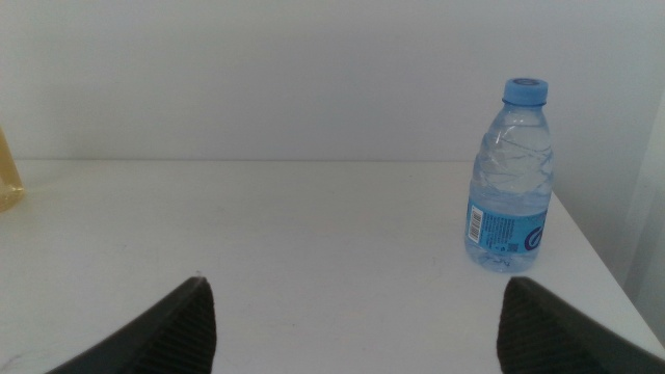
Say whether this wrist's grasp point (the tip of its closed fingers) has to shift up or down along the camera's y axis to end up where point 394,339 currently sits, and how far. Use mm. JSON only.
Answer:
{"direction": "down", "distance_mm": 84}

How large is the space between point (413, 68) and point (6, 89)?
1.805ft

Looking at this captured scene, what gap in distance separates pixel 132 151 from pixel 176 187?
0.454ft

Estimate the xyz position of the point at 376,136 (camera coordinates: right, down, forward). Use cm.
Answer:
(6.0, -6.7, 63.9)

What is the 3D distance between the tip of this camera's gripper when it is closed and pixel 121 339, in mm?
56

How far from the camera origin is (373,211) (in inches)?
20.78

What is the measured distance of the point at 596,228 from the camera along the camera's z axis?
678mm

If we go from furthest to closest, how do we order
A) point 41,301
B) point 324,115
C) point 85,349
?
1. point 324,115
2. point 41,301
3. point 85,349

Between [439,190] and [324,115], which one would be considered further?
[324,115]

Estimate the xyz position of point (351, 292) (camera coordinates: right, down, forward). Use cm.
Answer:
(1.6, 9.2, 40.3)

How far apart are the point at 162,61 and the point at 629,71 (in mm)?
579

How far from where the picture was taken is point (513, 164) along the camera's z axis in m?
0.372

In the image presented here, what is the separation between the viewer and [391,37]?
0.573 m

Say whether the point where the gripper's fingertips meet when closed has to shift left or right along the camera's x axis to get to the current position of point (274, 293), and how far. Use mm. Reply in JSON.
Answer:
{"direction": "left", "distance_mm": 56}

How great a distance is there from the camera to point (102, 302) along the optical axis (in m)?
0.397

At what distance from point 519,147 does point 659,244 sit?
1.129ft

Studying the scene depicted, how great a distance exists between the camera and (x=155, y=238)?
0.484m

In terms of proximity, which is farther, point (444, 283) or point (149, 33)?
point (149, 33)

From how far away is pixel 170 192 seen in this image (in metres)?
0.577

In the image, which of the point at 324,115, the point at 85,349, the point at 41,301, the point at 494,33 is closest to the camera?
the point at 85,349

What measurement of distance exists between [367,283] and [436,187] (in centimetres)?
20.8

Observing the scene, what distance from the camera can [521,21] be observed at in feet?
1.811

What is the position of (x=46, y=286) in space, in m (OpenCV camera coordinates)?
(-0.253, 0.089, 0.417)

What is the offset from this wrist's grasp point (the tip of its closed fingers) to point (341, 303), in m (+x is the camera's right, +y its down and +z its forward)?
(0.001, 0.067, 0.273)

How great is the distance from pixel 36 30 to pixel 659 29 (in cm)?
75.8

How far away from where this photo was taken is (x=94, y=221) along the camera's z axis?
51.6 cm
